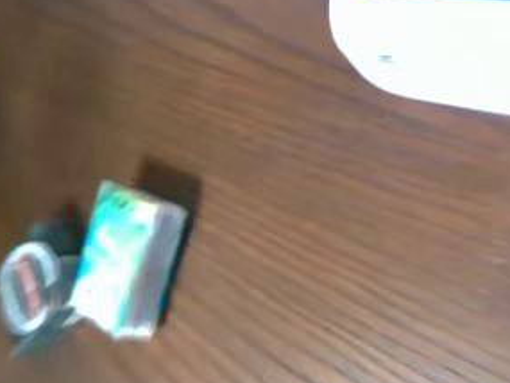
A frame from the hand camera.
Input: I'd like the real length of the green packet, please.
[A] 15.6 centimetres [B] 7.7 centimetres
Output: [B] 7.7 centimetres
Input: Along the viewing direction, how far away is the green packet?
[A] 61.6 centimetres [B] 30.4 centimetres [C] 252.9 centimetres [D] 124.8 centimetres
Output: [B] 30.4 centimetres
